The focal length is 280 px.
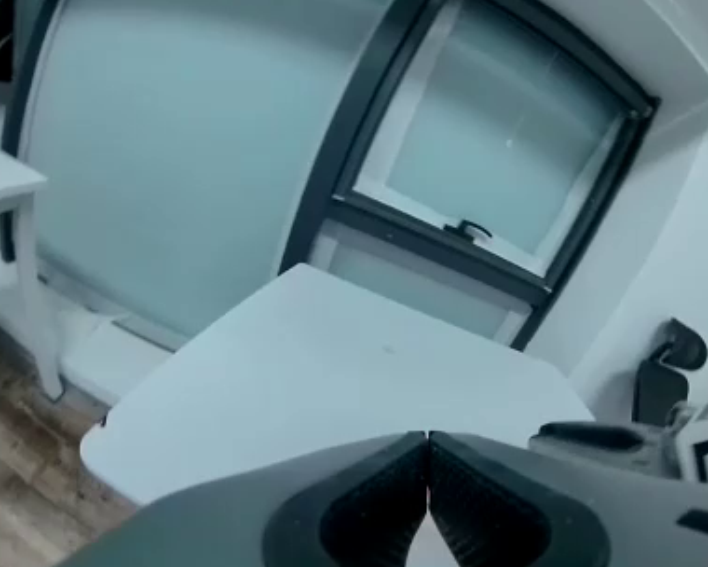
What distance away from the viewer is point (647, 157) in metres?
0.57

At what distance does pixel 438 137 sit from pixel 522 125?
289 millimetres

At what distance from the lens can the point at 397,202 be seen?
0.90 m

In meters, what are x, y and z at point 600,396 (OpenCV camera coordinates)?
(0.889, 0.429, 0.738)

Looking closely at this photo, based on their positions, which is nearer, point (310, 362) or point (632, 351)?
point (310, 362)

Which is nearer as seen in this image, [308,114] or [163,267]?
[308,114]

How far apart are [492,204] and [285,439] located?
898 millimetres

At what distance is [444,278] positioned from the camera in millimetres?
972

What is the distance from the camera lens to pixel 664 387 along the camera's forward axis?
579 millimetres

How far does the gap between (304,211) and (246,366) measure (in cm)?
57.7

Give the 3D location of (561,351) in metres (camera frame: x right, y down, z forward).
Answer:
(0.677, 0.230, 0.750)

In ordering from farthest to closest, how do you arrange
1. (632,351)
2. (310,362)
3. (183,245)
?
1. (183,245)
2. (632,351)
3. (310,362)

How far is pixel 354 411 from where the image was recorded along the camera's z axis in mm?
361

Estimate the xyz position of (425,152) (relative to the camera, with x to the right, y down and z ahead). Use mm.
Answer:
(215, -424, 831)

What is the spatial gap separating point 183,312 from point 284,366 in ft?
3.17

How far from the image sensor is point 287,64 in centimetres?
77.9

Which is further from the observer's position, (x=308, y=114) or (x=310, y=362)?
(x=308, y=114)

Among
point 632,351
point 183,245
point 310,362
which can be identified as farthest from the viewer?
point 183,245

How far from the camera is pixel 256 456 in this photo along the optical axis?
26.5 centimetres

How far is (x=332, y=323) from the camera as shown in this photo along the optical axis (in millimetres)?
538

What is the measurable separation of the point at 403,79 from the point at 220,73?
1.976 feet

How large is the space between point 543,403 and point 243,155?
43.67 inches

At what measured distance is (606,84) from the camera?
1.923 ft
